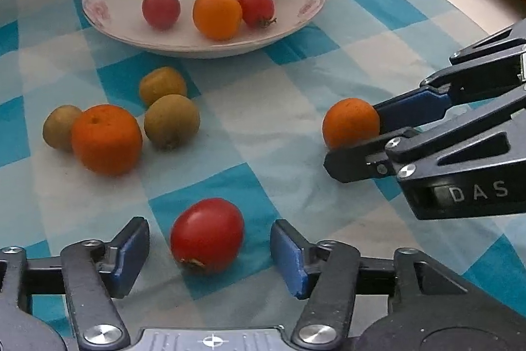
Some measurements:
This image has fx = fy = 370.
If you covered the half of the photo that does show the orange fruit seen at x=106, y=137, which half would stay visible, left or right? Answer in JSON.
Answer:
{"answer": "right"}
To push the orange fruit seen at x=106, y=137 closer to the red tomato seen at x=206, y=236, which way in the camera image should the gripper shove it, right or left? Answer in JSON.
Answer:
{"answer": "right"}
